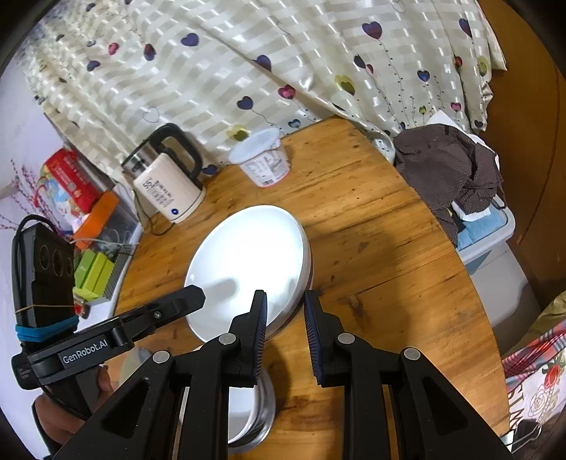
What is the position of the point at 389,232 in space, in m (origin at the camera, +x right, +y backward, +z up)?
(0.136, -0.253, 0.010)

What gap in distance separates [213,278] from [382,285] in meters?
0.174

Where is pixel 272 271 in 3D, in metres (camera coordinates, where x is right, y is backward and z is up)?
(-0.008, -0.161, -0.023)

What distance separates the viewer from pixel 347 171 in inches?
14.19

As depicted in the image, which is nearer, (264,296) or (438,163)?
(264,296)

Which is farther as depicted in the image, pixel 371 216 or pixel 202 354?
pixel 371 216

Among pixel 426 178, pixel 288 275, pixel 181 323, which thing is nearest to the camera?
pixel 288 275

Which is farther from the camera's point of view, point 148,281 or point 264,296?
point 148,281

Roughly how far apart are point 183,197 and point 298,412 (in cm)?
53.7

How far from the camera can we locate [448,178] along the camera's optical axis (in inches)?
17.77

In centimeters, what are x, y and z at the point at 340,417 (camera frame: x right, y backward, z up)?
(5.6, -15.3, -17.1)

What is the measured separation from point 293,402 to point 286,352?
60 mm

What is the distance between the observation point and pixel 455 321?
0.153 m

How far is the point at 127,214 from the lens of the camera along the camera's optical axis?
2.512 ft

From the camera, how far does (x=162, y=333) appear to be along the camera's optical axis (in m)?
0.336

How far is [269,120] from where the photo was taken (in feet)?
1.935

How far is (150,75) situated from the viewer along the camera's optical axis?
1.351ft

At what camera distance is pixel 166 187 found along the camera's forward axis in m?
0.489

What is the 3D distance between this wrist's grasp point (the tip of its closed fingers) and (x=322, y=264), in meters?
0.153

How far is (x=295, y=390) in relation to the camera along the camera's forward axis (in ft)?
0.625

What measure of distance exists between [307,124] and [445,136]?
1.430ft

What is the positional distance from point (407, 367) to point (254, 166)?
0.400 m

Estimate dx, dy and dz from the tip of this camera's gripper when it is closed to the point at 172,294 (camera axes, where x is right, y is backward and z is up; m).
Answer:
(-0.079, -0.008, -0.002)

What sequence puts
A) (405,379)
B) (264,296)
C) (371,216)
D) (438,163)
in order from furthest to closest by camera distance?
1. (438,163)
2. (371,216)
3. (264,296)
4. (405,379)

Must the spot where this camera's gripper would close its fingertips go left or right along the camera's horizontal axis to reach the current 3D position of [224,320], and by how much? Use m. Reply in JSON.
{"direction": "left", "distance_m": 0.045}

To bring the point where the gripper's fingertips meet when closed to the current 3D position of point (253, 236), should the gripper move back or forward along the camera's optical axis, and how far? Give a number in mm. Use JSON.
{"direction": "forward", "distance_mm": 45}

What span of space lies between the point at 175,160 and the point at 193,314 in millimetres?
488
